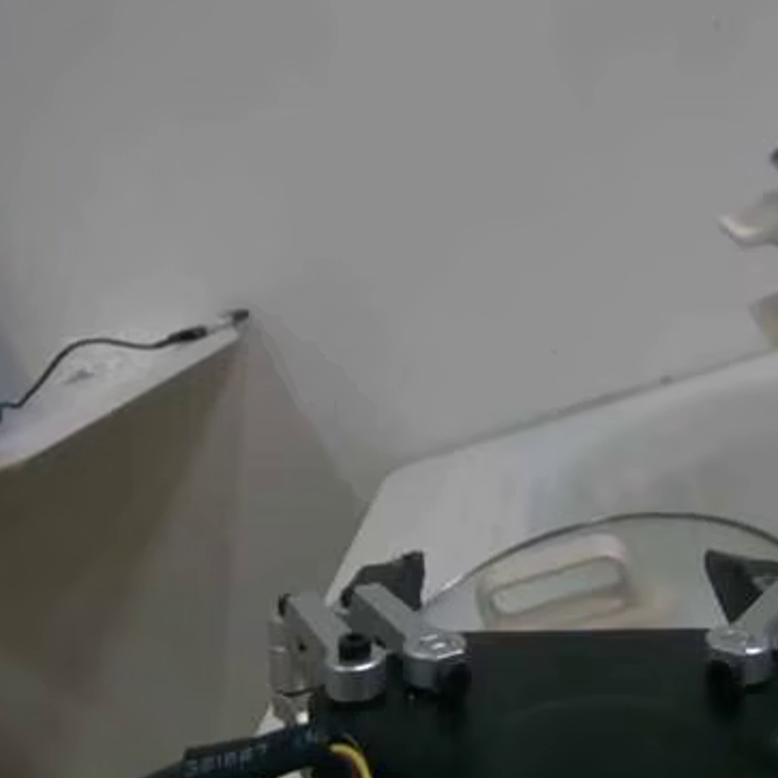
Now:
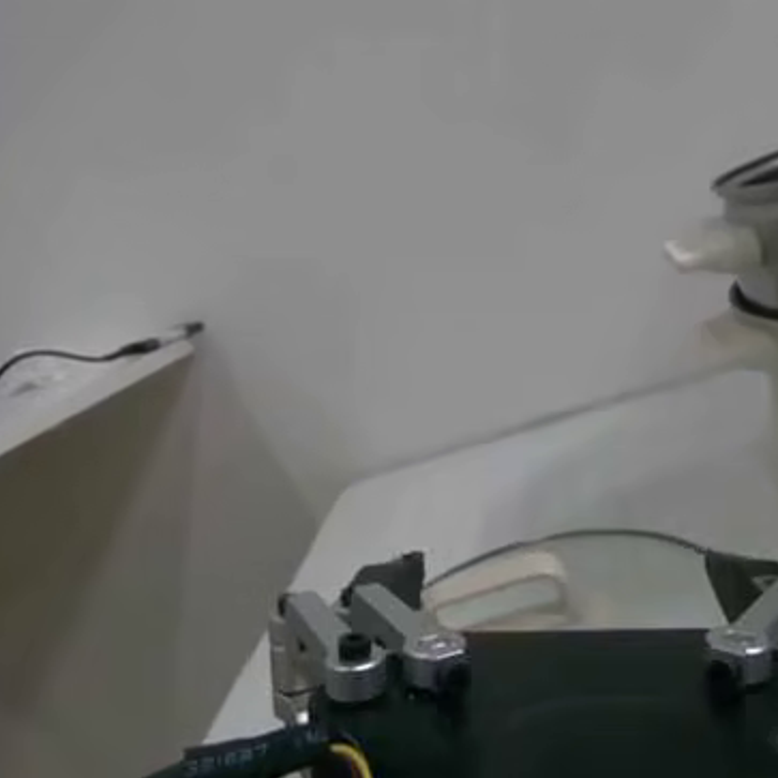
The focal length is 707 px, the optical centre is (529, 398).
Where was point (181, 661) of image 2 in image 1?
[230, 643]
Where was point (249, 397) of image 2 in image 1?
[295, 383]
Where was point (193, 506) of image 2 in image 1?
[241, 492]
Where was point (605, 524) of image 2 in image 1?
[657, 507]
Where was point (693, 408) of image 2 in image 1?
[742, 390]
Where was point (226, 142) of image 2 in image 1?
[269, 129]
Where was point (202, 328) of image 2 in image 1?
[247, 316]
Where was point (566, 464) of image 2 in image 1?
[614, 447]
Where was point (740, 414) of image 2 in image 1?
out of view
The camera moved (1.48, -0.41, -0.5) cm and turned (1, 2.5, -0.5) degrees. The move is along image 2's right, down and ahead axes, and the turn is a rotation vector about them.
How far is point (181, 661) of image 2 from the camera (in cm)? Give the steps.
Match in image 1: (230, 643)
Lens distortion: small
With the camera's turn undone = (230, 643) rotated by (-1, -2.5, 0.5) degrees = (189, 659)
Disparity in x = 189 - 181 = 8 px, too small to triangulate
Estimated depth ~ 88.4 cm
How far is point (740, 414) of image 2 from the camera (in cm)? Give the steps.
Match in image 1: out of view, so can't triangulate
Estimated depth ~ 64.0 cm
